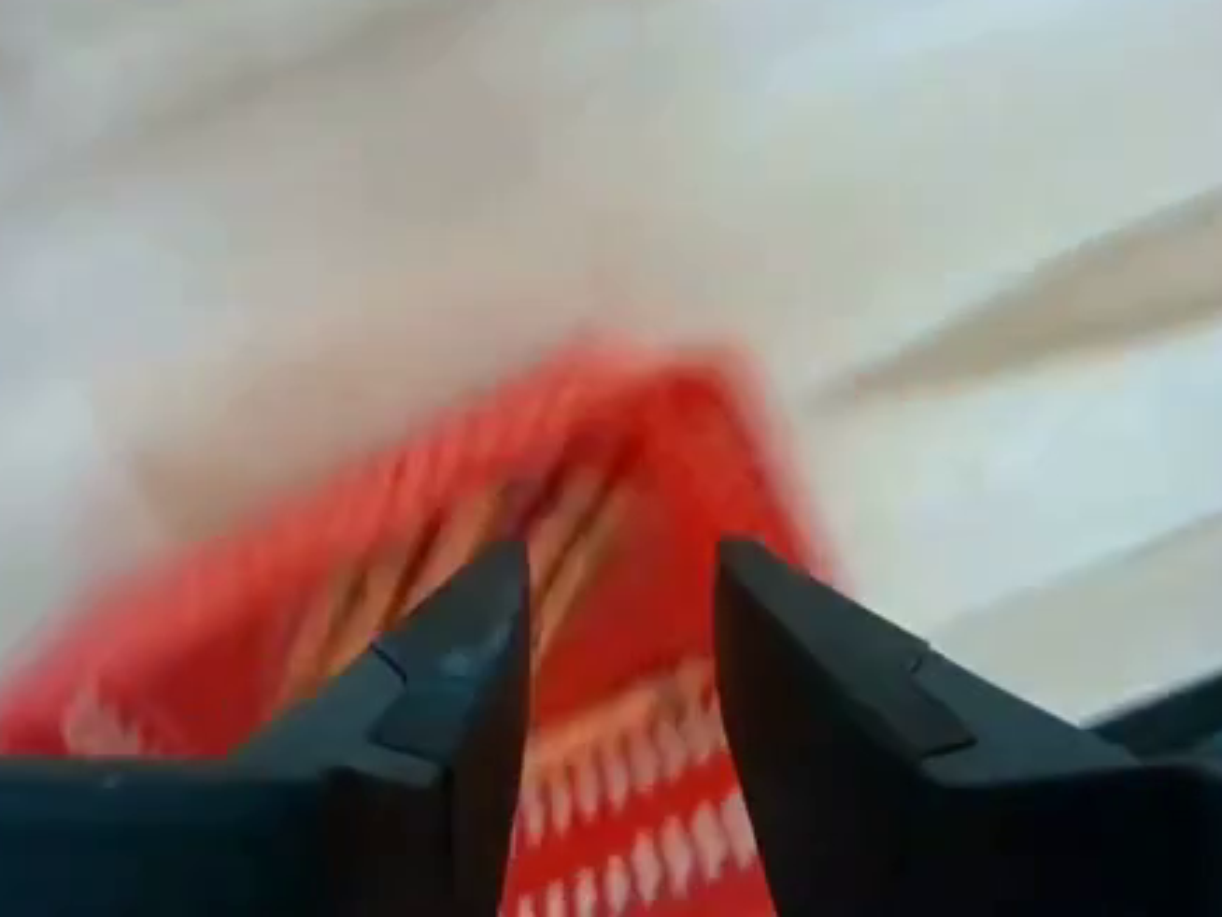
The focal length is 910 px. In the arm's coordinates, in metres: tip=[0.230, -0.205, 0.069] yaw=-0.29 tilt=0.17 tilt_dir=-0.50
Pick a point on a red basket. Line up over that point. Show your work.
Red basket: at (158, 680)
Where the gripper would land: (532, 372)
Error right in the picture ≈ -0.082 m
Error up in the picture ≈ -0.064 m
Picture right, in the arm's axes = (cos(yaw), sin(yaw)) = (cos(-0.29), sin(-0.29)) = (0.958, -0.286)
Picture up, in the arm's axes = (-sin(yaw), cos(yaw)) = (0.286, 0.958)
Move = error right · picture right + error up · picture up = -0.082 · (0.958, -0.286) + (-0.064) · (0.286, 0.958) = (-0.097, -0.038) m
Target = tip + move = (0.230, -0.205) + (-0.097, -0.038) = (0.133, -0.243) m
Distance to move = √((-0.097)² + (-0.038)²) = 0.104 m
Lined up before moving (within 0.02 m)? 0.104 ≥ 0.02, so no
